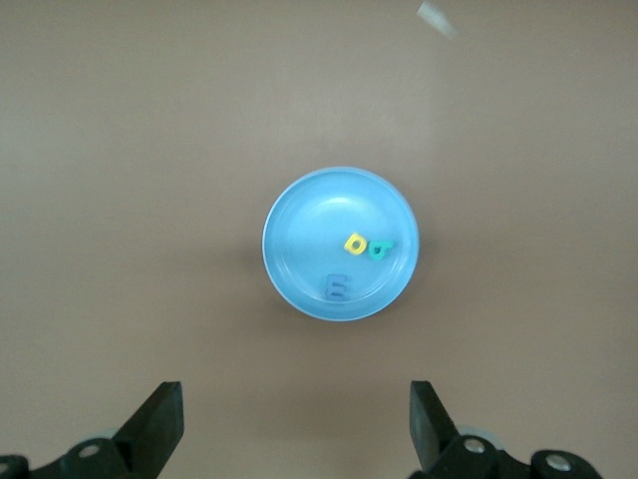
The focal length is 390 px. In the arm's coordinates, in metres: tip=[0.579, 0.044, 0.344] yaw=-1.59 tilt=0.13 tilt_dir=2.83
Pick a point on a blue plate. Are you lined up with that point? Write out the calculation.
Blue plate: at (340, 244)
Where the gripper would land: (324, 235)
Offset right in the image ≈ 0.021 m
Offset up in the image ≈ -0.014 m
Image right, in the arm's axes = (cos(yaw), sin(yaw)) = (cos(-1.59), sin(-1.59)) = (-0.019, -1.000)
Image up, in the arm's axes = (-sin(yaw), cos(yaw)) = (1.000, -0.019)
Move = offset right × image right + offset up × image up = 0.021 × (-0.019, -1.000) + (-0.014) × (1.000, -0.019) = (-0.014, -0.021) m
New position = tip + move = (0.579, 0.044) + (-0.014, -0.021) = (0.565, 0.023) m
Length of the move = √((-0.014)² + (-0.021)²) = 0.025 m
Lined up (within 0.02 m)? 0.025 ≥ 0.02, so no
